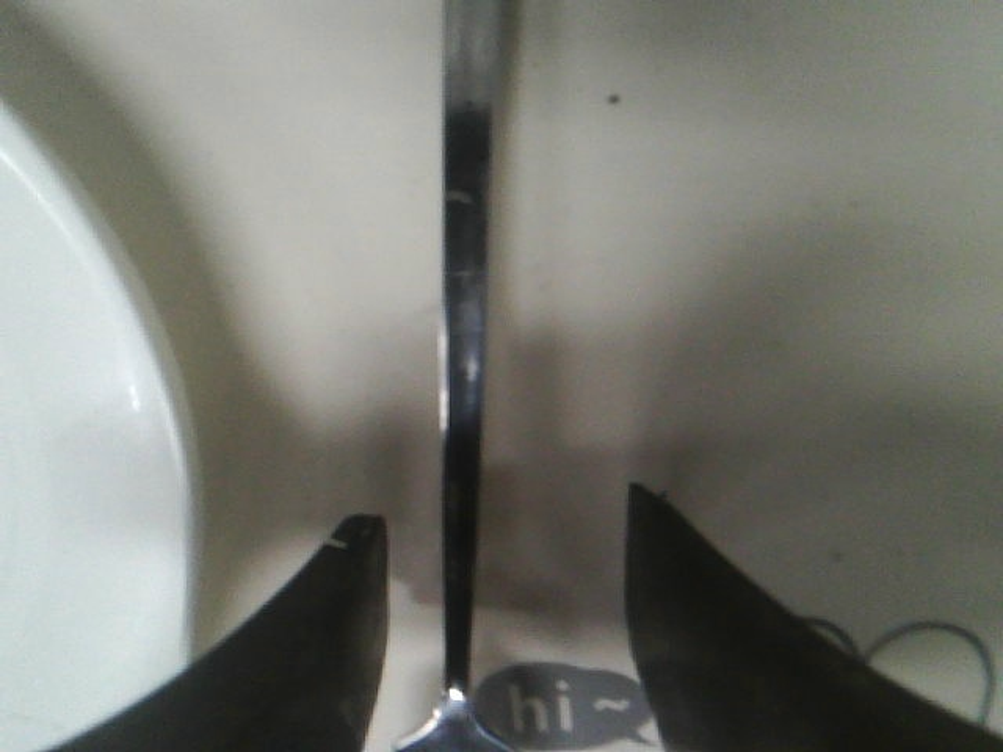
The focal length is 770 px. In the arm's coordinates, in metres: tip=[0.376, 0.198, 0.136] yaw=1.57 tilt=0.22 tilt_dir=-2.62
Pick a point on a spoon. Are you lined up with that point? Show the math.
Spoon: pixel (455, 727)
Going straight down, the gripper lands at: (525, 531)
Gap right in the picture: about -0.011 m
Gap up in the picture: about -0.029 m
Picture right, in the arm's axes = (cos(yaw), sin(yaw)) = (cos(1.57), sin(1.57)) = (0.001, 1.000)
Picture up, in the arm's axes = (-sin(yaw), cos(yaw)) = (-1.000, 0.001)
Move = gap right * picture right + gap up * picture up = -0.011 * (0.001, 1.000) + (-0.029) * (-1.000, 0.001) = (0.029, -0.011) m
Goal = tip + move = (0.376, 0.198) + (0.029, -0.011) = (0.405, 0.187) m
Length of the move = sqrt(0.029^2 + (-0.011)^2) = 0.031 m
Lined up (within 0.02 m)? 0.031 >= 0.02, so no
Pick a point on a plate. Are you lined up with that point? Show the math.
Plate: pixel (96, 469)
Going straight down, the gripper lands at: (525, 531)
Gap right in the picture: about -0.069 m
Gap up in the picture: about 0.014 m
Picture right, in the arm's axes = (cos(yaw), sin(yaw)) = (cos(1.57), sin(1.57)) = (0.001, 1.000)
Picture up, in the arm's axes = (-sin(yaw), cos(yaw)) = (-1.000, 0.001)
Move = gap right * picture right + gap up * picture up = -0.069 * (0.001, 1.000) + 0.014 * (-1.000, 0.001) = (-0.014, -0.069) m
Goal = tip + move = (0.376, 0.198) + (-0.014, -0.069) = (0.362, 0.129) m
Length of the move = sqrt((-0.014)^2 + (-0.069)^2) = 0.070 m
Lined up (within 0.02 m)? 0.070 >= 0.02, so no
